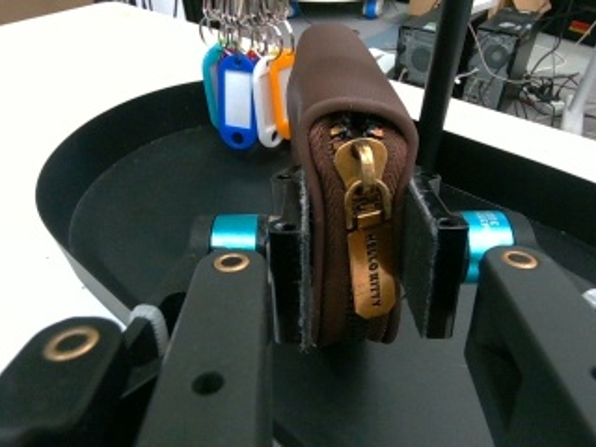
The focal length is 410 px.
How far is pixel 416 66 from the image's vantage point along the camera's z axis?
1.33m

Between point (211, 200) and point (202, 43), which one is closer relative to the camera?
point (211, 200)

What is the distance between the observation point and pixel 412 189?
0.315 ft

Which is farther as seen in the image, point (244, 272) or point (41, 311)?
point (41, 311)

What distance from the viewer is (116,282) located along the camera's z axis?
0.557 feet

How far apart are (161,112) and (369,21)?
8.005 ft

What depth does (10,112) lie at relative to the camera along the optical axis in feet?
0.95

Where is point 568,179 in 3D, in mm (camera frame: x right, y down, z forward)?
(114, -18, 163)

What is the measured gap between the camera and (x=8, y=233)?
19.7cm

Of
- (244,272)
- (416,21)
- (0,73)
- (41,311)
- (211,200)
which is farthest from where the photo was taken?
(416,21)

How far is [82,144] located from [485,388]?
0.21 metres

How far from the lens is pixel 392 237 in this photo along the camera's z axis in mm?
101

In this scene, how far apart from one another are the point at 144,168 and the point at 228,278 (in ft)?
0.59

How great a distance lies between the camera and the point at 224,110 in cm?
21.0

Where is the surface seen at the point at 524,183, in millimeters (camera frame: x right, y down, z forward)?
(102, -18, 177)

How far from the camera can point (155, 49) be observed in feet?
1.23

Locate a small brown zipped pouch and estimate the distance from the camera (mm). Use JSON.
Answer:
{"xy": [349, 121], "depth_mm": 96}

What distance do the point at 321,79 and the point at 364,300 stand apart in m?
0.06
